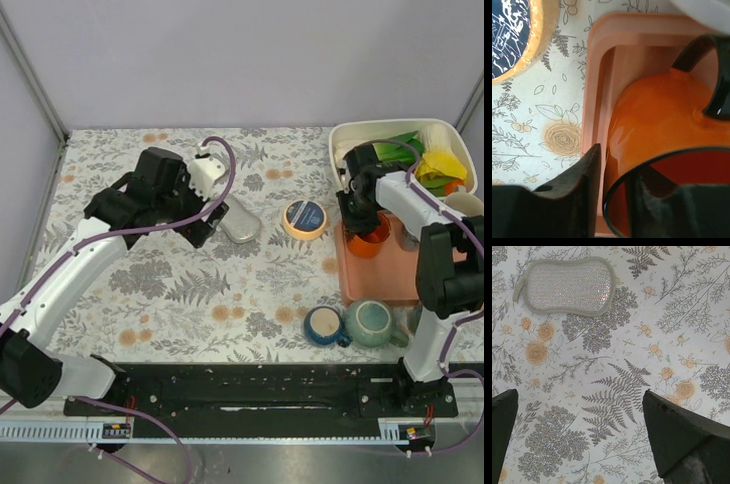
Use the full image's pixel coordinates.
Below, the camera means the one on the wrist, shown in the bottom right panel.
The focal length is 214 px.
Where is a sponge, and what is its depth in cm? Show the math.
Position in the image: (569, 284)
Endpoints: (518, 281), (616, 288)
Size in the image = √((616 - 518)² + (288 - 281)²) = 98 px
Real size ≈ 15.8 cm
Distance = focal length × real size / size in the image = 214 × 15.8 / 98 = 34.5 cm
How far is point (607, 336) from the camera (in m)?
0.353
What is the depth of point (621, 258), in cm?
34.2
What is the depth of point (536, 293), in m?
0.347
